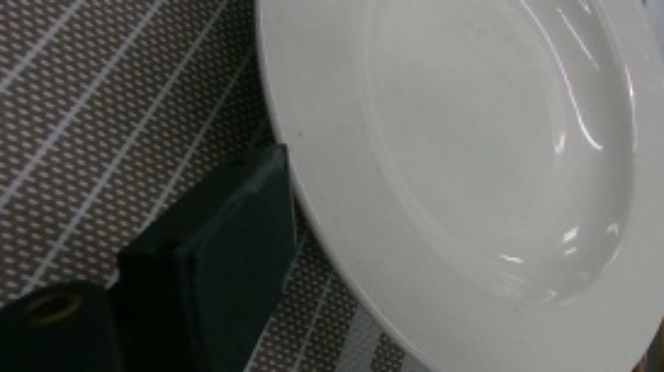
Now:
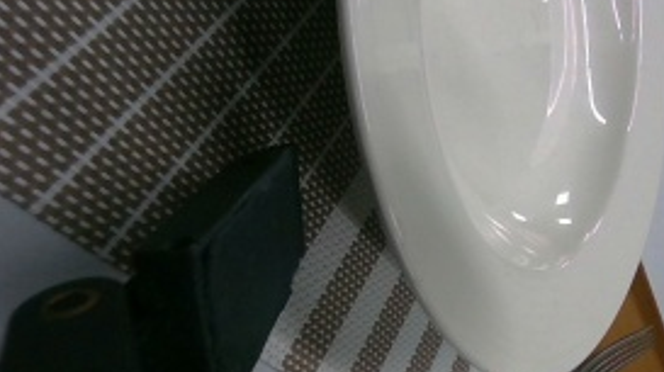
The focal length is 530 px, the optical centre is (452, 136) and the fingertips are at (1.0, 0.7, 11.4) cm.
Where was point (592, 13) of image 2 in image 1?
[561, 49]
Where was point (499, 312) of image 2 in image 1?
[513, 352]
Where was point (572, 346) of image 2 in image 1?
[608, 364]
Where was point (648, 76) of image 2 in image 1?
[640, 95]
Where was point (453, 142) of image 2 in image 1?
[433, 200]
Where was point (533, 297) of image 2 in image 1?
[553, 329]
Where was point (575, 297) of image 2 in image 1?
[602, 319]
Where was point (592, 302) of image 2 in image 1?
[623, 319]
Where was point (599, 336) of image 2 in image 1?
[639, 348]
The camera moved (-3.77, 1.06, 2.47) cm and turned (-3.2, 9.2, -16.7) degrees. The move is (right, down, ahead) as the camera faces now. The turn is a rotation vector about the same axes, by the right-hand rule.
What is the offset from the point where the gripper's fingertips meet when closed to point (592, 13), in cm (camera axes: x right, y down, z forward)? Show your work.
In image 1: (561, 49)
Lens distortion: small
With the camera's turn undone = (561, 49) rotated by (3.2, -9.2, 16.7) degrees = (500, 44)
Disparity in x = 500 - 592 = -92 px
Pixels from centre = 500 - 452 = 48 px
Depth = (focal length * move right - pixels from centre * move ahead) / disparity = (530 * (-3.77) - 48 * 2.47) / (-92) = (-1998.1 - 118.56) / (-92) = -2116.66 / (-92) = 23.0 cm
Right of the camera = (x - centre x) * depth / focal length = (592 - 452) * 23.0 / 530 = 6.1 cm
Down from the camera = (y - centre y) * depth / focal length = (13 - 136) * 23.0 / 530 = -5.3 cm
Offset = (right, down, depth) - fingertips = (6.1, -5.3, 23.0) - (1.0, 0.7, 11.4) = (5.1, -6.0, 11.6) cm
If I closed now, would that point be between the fingertips? no
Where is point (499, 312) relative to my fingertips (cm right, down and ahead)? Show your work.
In image 1: (513, 352)
Lens distortion: small
With the camera's turn undone = (513, 352) rotated by (3.2, -9.2, 16.7) degrees = (369, 315)
Disparity in x = 369 - 499 = -130 px
Pixels from centre = 369 - 452 = -83 px
Depth = (focal length * move right - pixels from centre * move ahead) / disparity = (530 * (-3.77) - (-83) * 2.47) / (-130) = (-1998.1 - (-205.01)) / (-130) = -1793.09 / (-130) = 13.8 cm
Right of the camera = (x - centre x) * depth / focal length = (499 - 452) * 13.8 / 530 = 1.2 cm
Down from the camera = (y - centre y) * depth / focal length = (312 - 136) * 13.8 / 530 = 4.6 cm
Offset = (right, down, depth) - fingertips = (1.2, 4.6, 13.8) - (1.0, 0.7, 11.4) = (0.2, 3.9, 2.4) cm
If I closed now, would that point be between the fingertips? no
